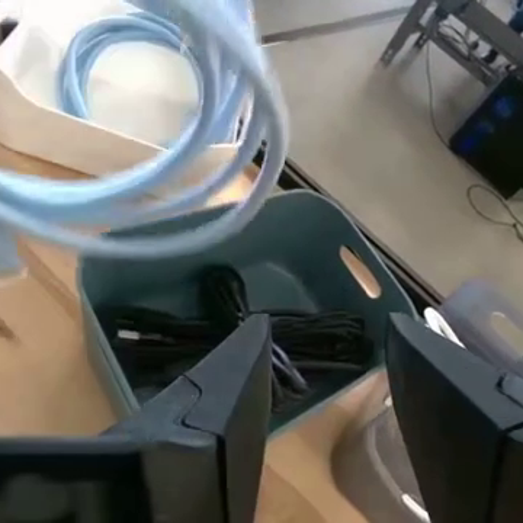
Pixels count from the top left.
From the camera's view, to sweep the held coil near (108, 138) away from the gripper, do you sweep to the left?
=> yes
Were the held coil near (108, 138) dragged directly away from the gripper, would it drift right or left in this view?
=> left
